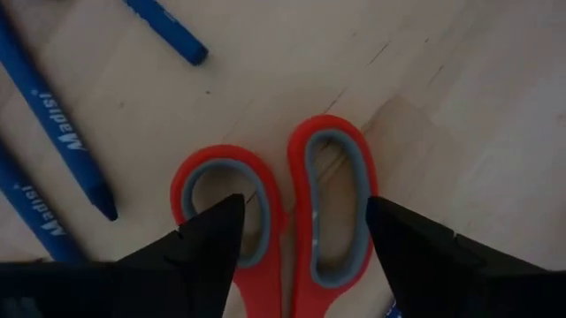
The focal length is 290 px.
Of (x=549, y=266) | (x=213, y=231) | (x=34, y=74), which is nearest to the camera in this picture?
(x=213, y=231)

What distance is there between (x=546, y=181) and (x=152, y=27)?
0.17m

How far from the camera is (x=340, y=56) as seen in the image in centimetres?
10.4

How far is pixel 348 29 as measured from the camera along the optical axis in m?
0.10

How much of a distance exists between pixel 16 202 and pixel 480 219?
0.18m

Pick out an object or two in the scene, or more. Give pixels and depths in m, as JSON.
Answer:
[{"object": "red-handled scissors", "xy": [302, 221], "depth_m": 0.108}]

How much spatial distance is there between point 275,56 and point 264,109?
0.02 m

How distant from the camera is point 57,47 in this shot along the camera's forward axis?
0.320ft

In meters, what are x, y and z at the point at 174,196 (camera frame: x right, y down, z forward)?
(-0.041, 0.013, 0.105)

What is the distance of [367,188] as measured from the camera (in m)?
0.11

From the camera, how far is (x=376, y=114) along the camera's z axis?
10.9 centimetres

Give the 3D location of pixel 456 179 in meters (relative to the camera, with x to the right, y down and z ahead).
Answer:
(0.071, 0.008, 0.117)

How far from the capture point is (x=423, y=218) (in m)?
0.09

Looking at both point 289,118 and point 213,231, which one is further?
point 289,118

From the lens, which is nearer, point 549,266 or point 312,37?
point 312,37

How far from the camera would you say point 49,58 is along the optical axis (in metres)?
0.10

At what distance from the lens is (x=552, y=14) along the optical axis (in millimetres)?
107

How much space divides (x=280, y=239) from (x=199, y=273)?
0.175 feet
